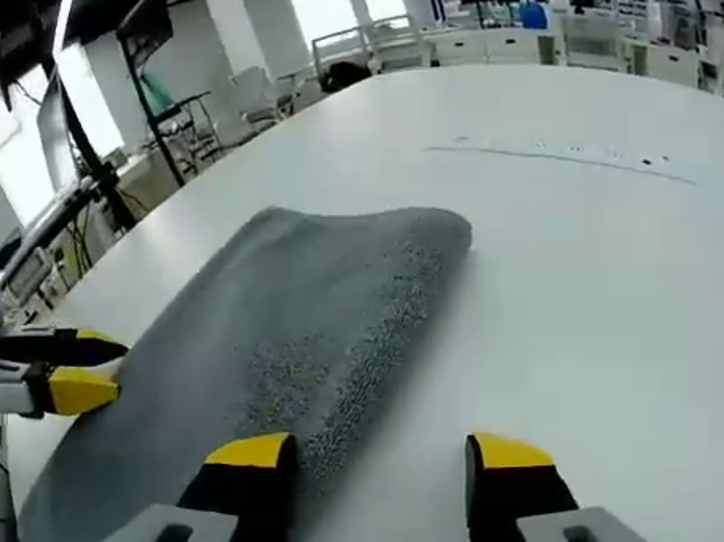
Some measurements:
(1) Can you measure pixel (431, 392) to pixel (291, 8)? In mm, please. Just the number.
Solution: 4897
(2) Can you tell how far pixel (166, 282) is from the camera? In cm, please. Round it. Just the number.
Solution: 30
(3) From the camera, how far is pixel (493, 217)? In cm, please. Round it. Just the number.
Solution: 22
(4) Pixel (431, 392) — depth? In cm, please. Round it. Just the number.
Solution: 14
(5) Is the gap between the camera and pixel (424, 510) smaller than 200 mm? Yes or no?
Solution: yes
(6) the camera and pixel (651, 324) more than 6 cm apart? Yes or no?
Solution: yes
